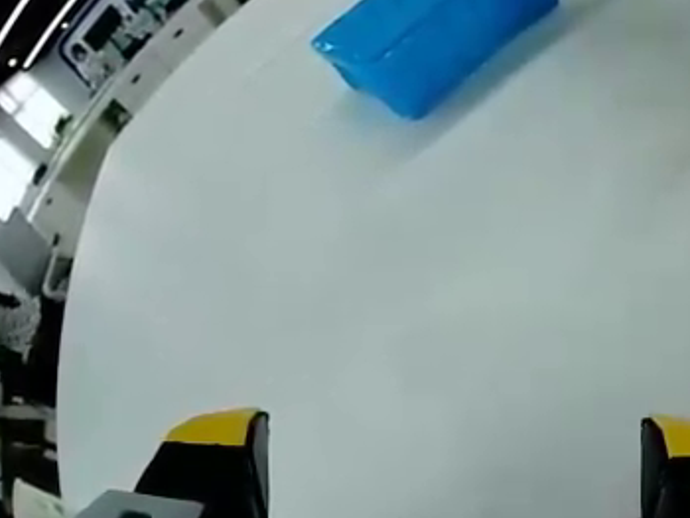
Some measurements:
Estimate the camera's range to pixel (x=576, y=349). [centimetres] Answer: 14.0 centimetres
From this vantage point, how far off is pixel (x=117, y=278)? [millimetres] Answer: 469 millimetres
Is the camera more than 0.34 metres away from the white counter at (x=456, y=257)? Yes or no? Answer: no
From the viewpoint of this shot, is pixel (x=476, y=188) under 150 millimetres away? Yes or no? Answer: no
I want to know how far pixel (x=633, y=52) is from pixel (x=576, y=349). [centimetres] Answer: 18.1 centimetres
